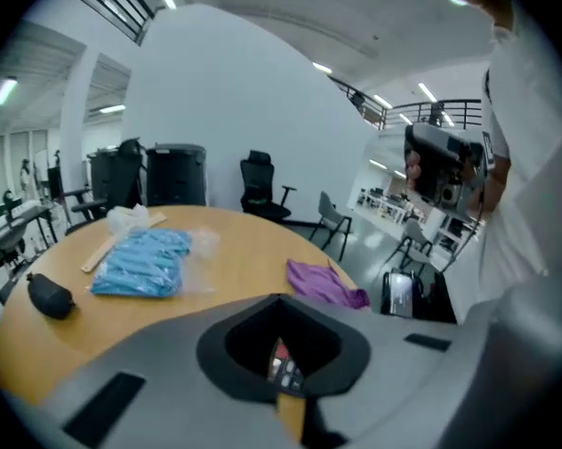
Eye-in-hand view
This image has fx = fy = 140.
### how far behind the surface at <311, 253>, depth-wise, is the surface at <359, 269> in meters?
1.25 meters.

### I want to know how far the surface at <338, 151> is from the camera. Answer in meters.
2.12 meters.

### Now determine: the surface at <209, 221> or the surface at <360, 264>, which is farther from the camera?
The surface at <360, 264>.

### Next: the surface at <302, 191> or the surface at <346, 231>, which is closer to the camera?
The surface at <346, 231>.

### What is the distance between the surface at <311, 253> and the surface at <302, 191>, measured point to point in meters?
1.93 meters.

